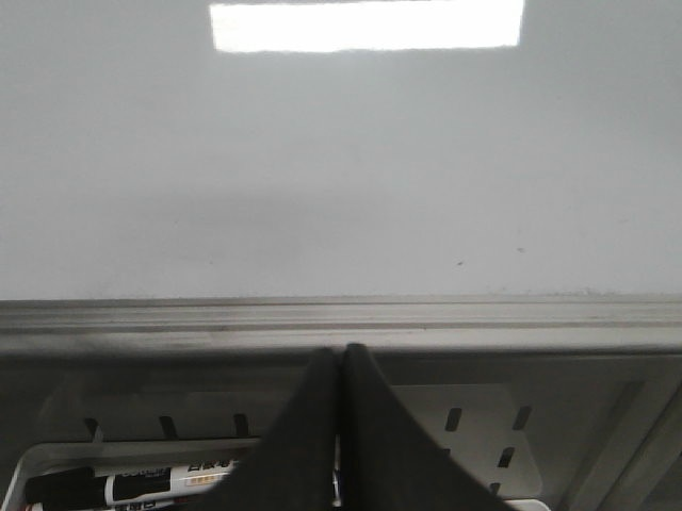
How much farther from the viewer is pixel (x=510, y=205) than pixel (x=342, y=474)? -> 8.6cm
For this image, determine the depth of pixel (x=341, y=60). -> 18.9cm
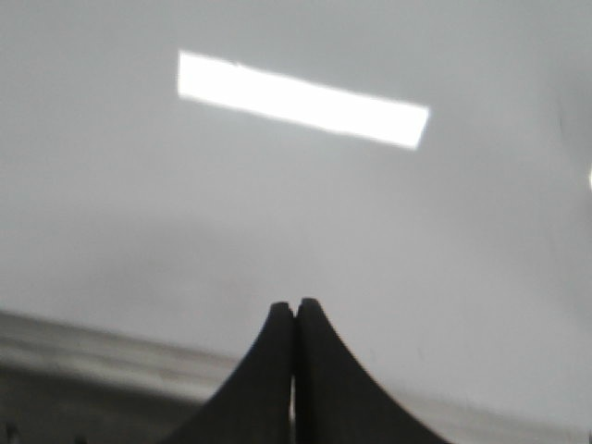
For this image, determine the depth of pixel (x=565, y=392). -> 21.4cm
